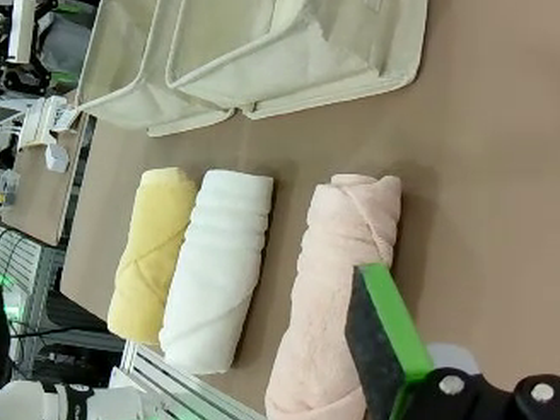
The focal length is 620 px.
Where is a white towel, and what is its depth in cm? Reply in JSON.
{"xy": [215, 275], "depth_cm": 60.1}
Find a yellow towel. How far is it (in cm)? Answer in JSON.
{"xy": [163, 198], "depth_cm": 76.9}
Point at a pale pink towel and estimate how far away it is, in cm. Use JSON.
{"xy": [315, 400], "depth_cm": 41.2}
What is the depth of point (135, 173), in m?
1.030
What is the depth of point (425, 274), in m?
0.444
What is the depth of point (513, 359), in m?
0.350
